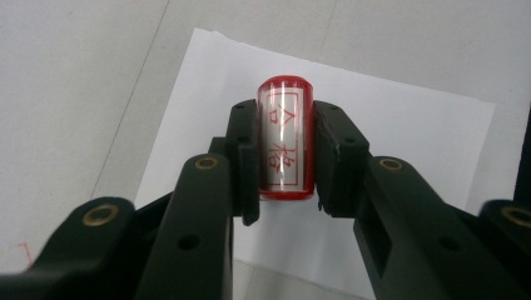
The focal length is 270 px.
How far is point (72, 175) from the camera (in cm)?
14.3
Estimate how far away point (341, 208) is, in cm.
9.0
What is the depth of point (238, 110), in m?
0.106
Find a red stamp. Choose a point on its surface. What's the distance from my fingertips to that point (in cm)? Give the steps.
Where the fingertips would meet: pixel (277, 138), depth ≈ 10.8 cm
Red stamp: pixel (284, 139), depth ≈ 10.2 cm
Forward = object depth - fingertip depth = 10.2 - 10.8 = -0.6 cm
Right of the fingertips ≈ 0.3 cm
Down from the fingertips ≈ 0.1 cm
Straight-line distance = √(forward² + right² + down²) = √((-0.6)² + 0.3² + 0.1²) = 0.7 cm
